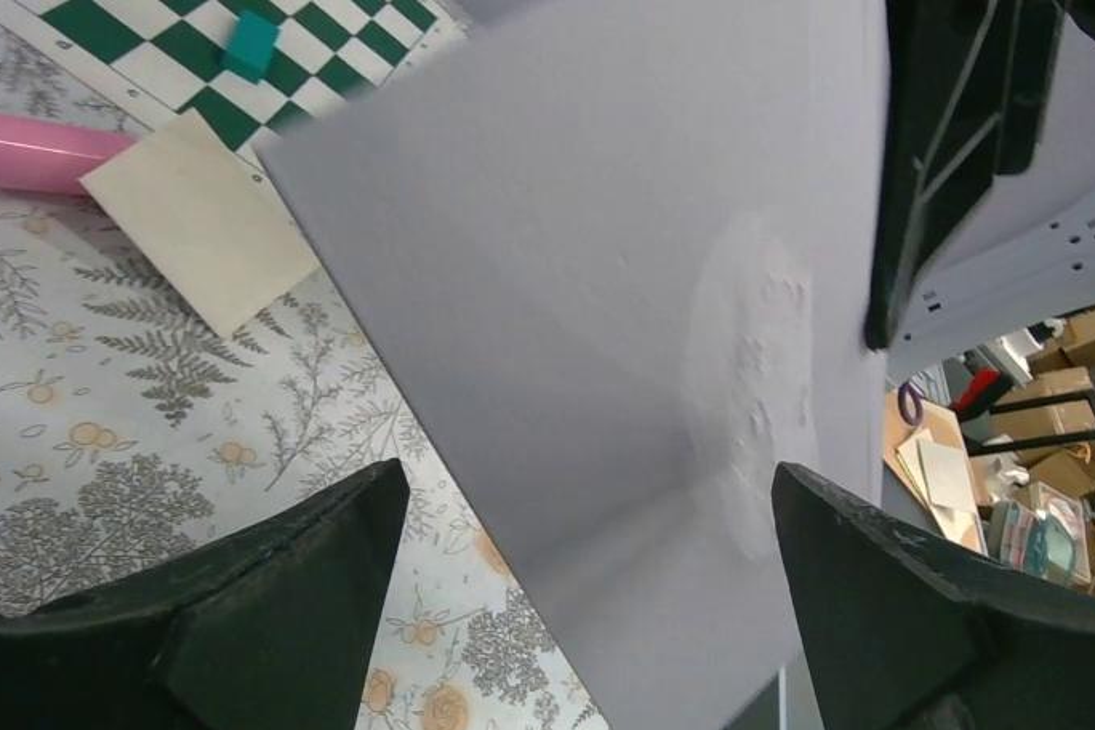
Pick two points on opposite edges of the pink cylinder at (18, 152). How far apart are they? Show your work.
Physical span ~ 3.2 cm
Opposite edges: (12, 187), (24, 118)
Span in pixels = sqrt((24 - 12)**2 + (187 - 118)**2) = 70 px
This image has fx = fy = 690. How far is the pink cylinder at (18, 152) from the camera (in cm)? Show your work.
Distance = focal length * physical span / span in pixels = 690 * 3.2 / 70 = 31.5 cm
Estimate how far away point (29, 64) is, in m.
0.357
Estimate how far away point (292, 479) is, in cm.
35.3
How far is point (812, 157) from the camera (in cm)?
14.5
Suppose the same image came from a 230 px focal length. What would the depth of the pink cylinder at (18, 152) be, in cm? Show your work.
Distance = focal length * physical span / span in pixels = 230 * 3.2 / 70 = 10.5 cm
